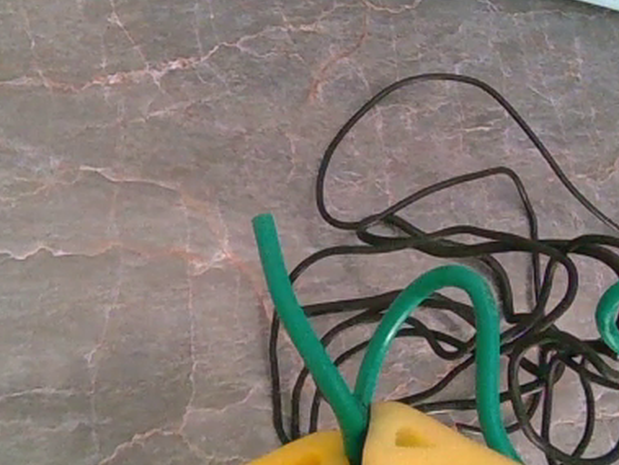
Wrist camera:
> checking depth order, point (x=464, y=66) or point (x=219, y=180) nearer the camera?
Point (x=219, y=180)
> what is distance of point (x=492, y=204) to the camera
187 mm
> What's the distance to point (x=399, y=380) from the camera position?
168 mm
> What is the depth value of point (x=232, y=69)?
176 mm
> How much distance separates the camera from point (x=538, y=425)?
175 mm
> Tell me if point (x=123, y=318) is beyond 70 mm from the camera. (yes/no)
Yes
